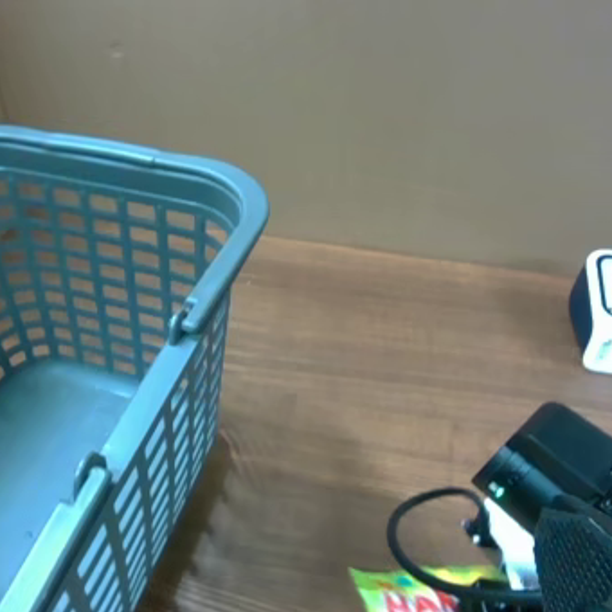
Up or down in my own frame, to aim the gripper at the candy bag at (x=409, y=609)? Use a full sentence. To aim directly at the candy bag at (x=409, y=609), the end effector must shift, in its own frame, down.
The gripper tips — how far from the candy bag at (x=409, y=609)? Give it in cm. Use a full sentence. The Euclidean distance from the gripper fingertips to the candy bag is 43.3 cm.
